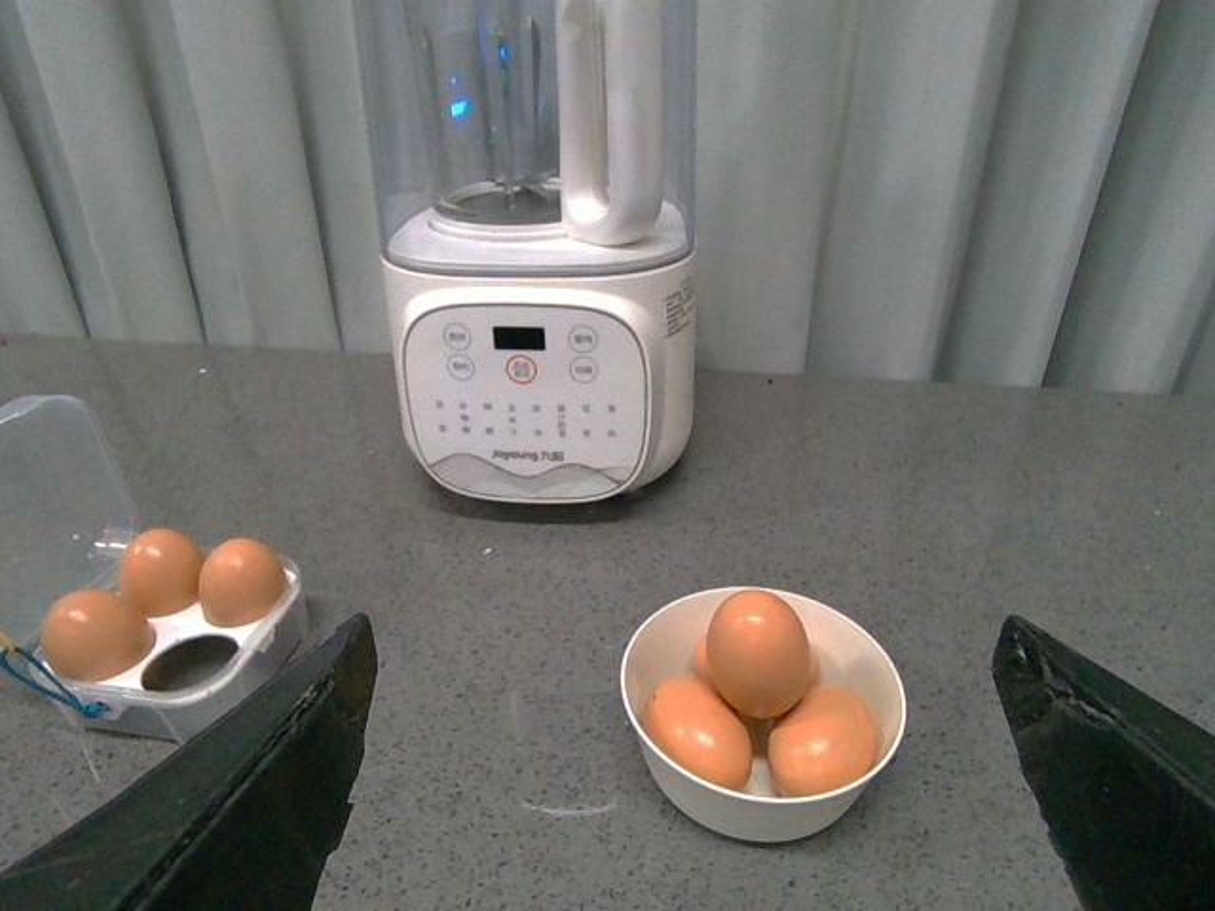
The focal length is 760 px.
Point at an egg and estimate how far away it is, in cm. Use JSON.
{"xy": [756, 651], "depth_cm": 30.1}
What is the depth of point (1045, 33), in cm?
58.4
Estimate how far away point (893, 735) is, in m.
0.302
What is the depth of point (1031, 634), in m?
0.094
